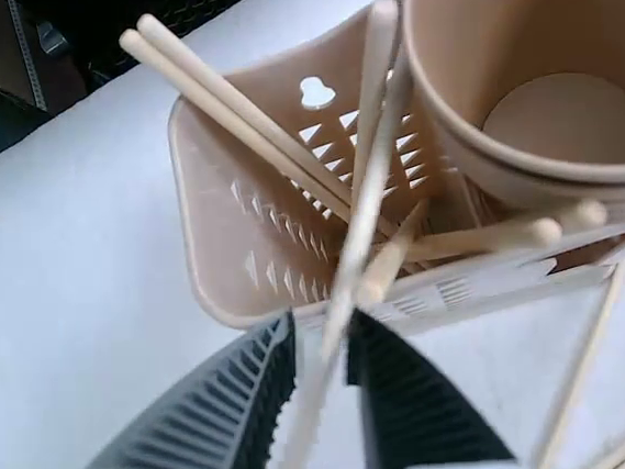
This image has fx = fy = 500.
- d(the point at (144, 118), the point at (260, 45)) (inches): 3.4
- the point at (363, 336) depth from viewpoint (inches): 4.9
- depth of the point at (445, 414) (inches): 3.8
- the point at (412, 438) to the point at (363, 336) straight line (inches): 1.4
- the point at (143, 155) depth from viewpoint (inches): 12.1
